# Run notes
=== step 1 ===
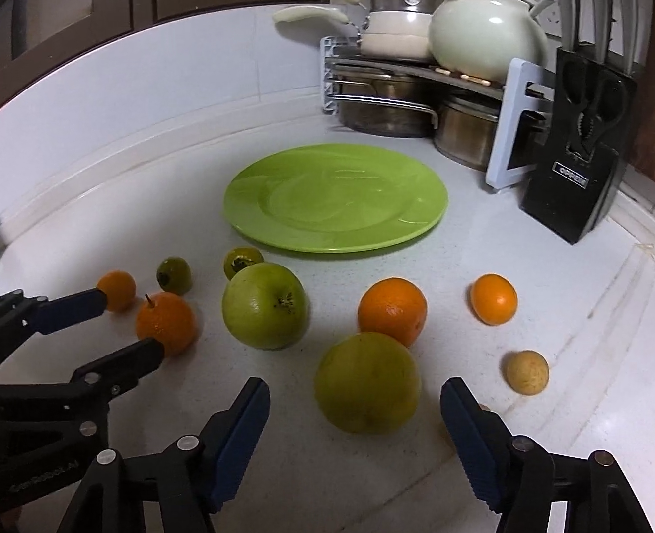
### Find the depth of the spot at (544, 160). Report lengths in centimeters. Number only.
25.5

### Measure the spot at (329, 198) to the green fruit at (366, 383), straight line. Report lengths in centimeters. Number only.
22.0

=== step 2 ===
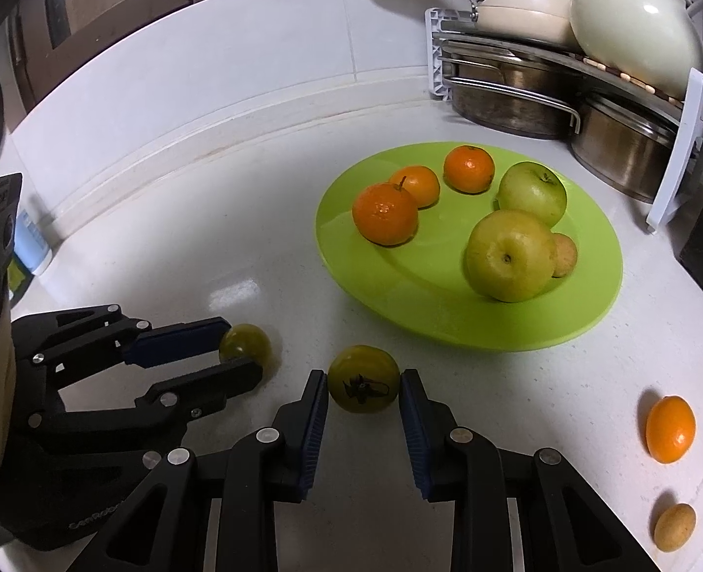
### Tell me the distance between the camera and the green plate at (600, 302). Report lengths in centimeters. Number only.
12.5

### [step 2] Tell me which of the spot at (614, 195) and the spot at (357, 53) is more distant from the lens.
spot at (357, 53)

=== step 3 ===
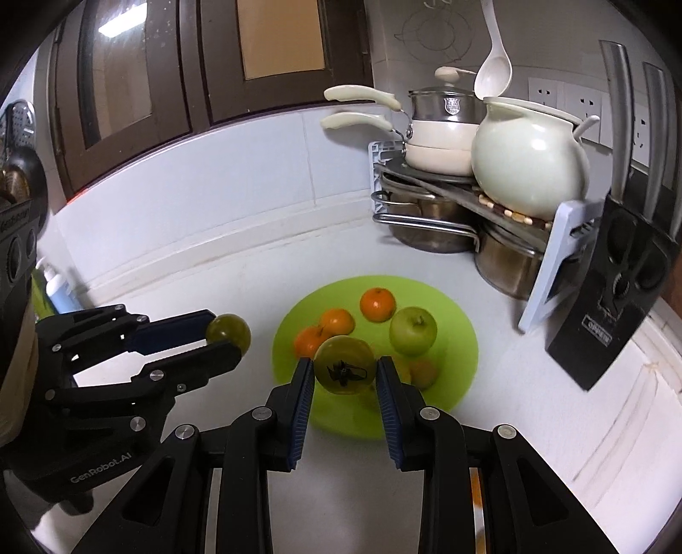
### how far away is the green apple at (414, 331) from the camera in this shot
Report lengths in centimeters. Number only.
24.3

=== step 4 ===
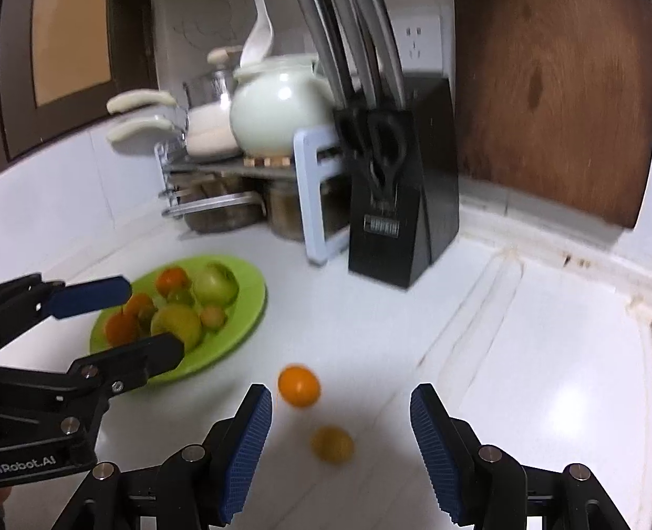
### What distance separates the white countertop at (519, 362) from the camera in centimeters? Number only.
24.7

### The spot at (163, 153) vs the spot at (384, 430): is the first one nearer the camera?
No

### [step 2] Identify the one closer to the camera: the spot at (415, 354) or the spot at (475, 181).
spot at (415, 354)

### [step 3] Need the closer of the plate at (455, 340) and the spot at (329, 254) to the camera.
plate at (455, 340)

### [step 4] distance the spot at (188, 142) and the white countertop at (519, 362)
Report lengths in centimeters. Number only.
56.2

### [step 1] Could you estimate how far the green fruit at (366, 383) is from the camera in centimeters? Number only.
11.6

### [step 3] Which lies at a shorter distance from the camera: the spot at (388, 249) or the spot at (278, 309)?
spot at (278, 309)

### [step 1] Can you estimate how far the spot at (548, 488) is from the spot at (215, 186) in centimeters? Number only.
39.1

